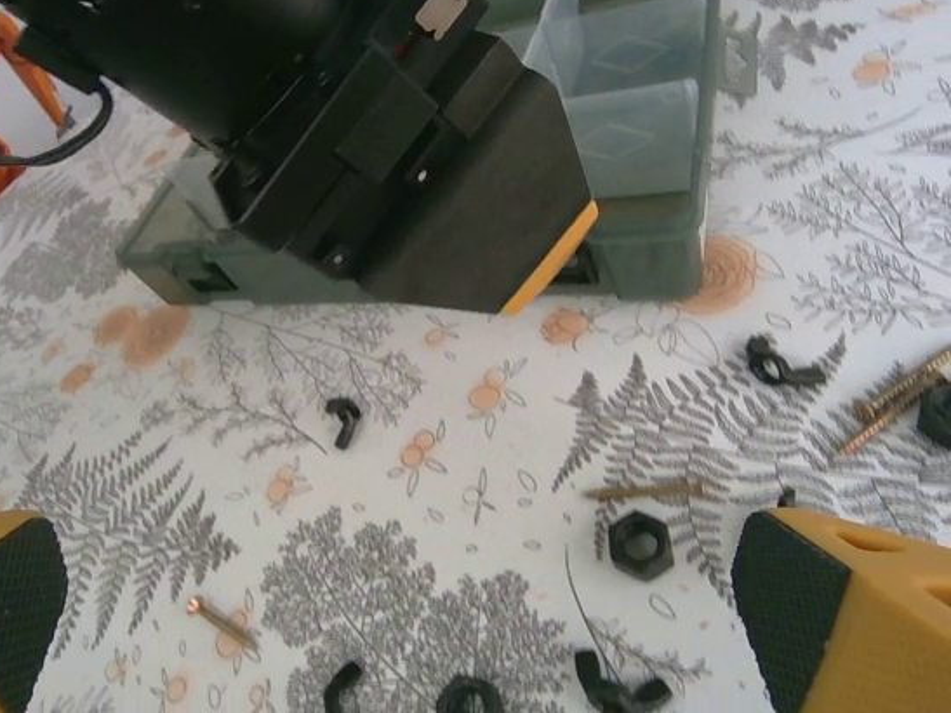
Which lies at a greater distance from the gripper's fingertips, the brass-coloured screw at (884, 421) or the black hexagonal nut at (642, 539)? the brass-coloured screw
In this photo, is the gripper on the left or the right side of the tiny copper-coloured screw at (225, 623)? right
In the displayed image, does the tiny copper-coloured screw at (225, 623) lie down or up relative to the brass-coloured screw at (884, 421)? down
